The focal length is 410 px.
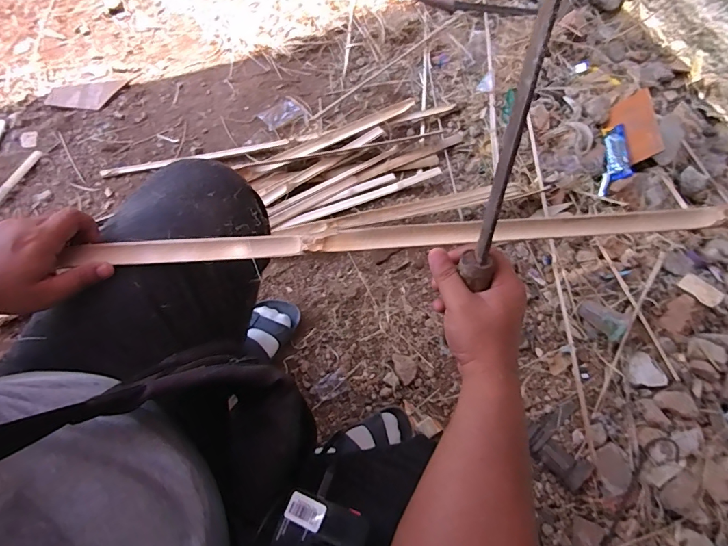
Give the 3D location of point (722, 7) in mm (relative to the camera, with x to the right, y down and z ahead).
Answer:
(965, -717, 1154)

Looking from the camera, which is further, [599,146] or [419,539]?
[599,146]

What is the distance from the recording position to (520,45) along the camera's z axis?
1.155 meters

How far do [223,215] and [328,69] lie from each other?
33.90 inches

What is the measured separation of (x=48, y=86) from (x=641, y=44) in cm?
162.9

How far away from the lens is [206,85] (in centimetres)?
108.1

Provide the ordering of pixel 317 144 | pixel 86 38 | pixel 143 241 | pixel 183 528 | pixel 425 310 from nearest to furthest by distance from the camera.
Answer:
pixel 183 528 < pixel 143 241 < pixel 425 310 < pixel 317 144 < pixel 86 38

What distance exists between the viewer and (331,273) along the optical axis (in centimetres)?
90.5

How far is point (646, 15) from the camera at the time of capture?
4.258 feet

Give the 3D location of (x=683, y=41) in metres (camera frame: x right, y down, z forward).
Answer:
(0.931, -0.678, 1.245)

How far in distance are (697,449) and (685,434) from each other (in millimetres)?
36

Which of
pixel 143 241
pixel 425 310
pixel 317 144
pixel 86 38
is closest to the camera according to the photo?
pixel 143 241

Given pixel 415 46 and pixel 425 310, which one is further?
pixel 415 46

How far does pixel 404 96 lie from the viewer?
1.122 meters

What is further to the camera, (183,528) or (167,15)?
(167,15)

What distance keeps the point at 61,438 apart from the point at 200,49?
3.819ft

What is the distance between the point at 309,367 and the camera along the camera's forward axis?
818 mm

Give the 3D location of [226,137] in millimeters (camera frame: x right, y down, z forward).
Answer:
(-348, -339, 1021)

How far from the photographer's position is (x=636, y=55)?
122.2 cm

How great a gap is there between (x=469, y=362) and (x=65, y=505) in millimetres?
311

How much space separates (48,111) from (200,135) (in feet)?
1.198

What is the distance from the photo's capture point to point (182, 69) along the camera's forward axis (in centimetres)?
110.3

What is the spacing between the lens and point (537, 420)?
0.823 m
